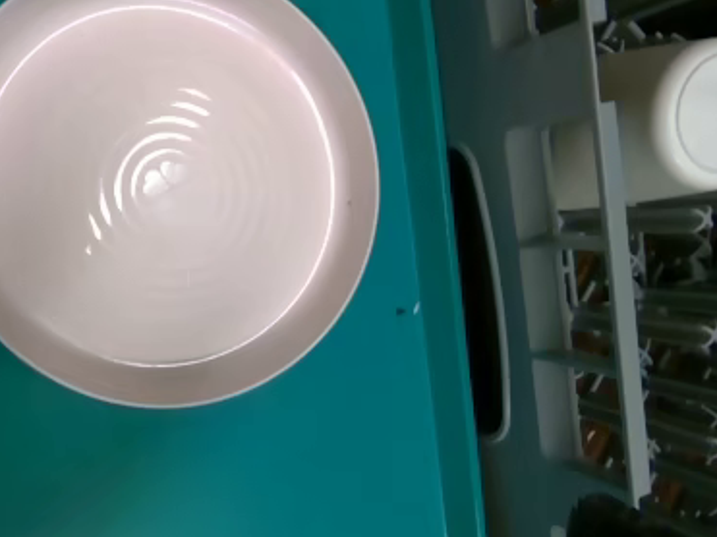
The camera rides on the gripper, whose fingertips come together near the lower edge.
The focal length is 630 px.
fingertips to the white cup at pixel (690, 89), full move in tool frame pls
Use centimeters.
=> To land the fingertips on the white cup at pixel (690, 89), translate the gripper 15.6 cm right, 3.9 cm up and 16.9 cm forward.
